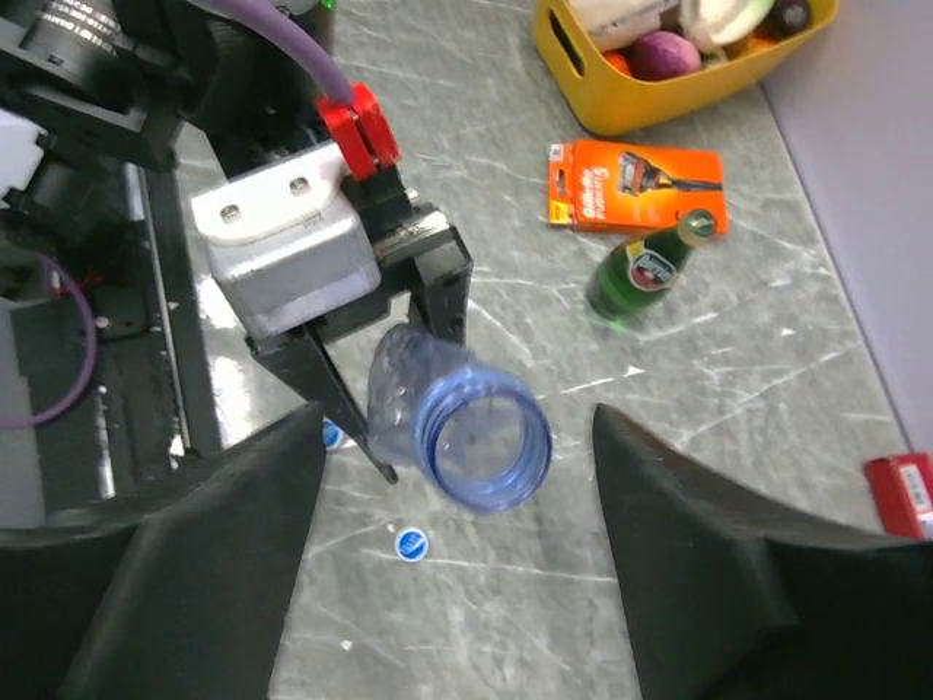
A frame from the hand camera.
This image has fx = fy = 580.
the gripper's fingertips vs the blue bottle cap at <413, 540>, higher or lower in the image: Higher.
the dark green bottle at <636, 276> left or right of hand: Right.
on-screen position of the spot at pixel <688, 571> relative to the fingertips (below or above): Below.
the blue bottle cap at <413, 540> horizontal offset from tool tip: 5.6 cm left.
